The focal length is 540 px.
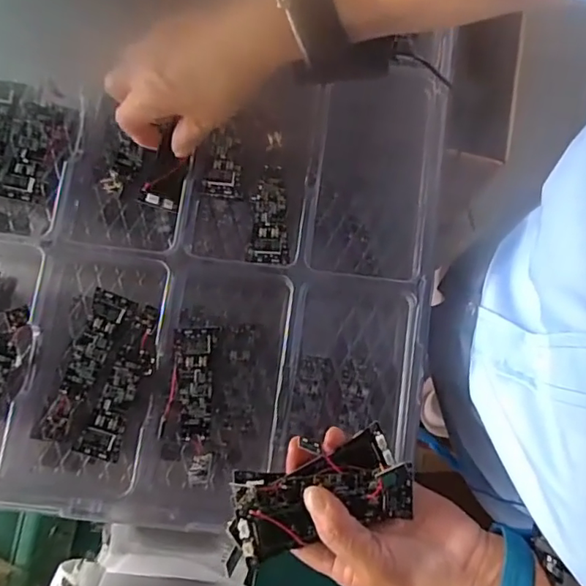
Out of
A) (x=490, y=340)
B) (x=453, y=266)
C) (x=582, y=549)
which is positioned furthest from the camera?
(x=453, y=266)

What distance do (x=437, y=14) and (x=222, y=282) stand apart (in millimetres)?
250

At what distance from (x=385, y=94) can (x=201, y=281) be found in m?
0.216

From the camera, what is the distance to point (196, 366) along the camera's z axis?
1.382 feet

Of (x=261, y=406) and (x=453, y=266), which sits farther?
(x=453, y=266)

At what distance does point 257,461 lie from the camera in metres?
0.427

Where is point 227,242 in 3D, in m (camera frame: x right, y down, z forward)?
(-0.051, -0.041, 0.445)

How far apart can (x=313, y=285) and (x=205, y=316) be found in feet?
0.298

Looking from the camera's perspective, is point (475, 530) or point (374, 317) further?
point (374, 317)

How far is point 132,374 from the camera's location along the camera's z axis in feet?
1.404

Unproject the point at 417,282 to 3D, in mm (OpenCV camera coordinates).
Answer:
(97, -9, 407)

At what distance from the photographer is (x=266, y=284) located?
17.25 inches

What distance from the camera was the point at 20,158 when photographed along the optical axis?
17.81 inches

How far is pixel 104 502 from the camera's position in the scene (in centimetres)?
42.1

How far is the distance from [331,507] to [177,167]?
283 mm

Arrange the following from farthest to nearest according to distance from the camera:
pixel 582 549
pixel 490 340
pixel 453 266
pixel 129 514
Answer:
pixel 453 266 > pixel 129 514 > pixel 490 340 > pixel 582 549

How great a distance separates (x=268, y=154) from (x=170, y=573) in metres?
0.347

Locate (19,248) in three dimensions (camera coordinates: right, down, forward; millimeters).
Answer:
(-220, -37, 462)

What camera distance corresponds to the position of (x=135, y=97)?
0.385 m

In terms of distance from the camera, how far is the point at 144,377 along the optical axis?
0.427m

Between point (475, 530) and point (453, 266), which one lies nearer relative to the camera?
point (475, 530)

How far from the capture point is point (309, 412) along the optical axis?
428mm

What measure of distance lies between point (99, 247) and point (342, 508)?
0.272 meters
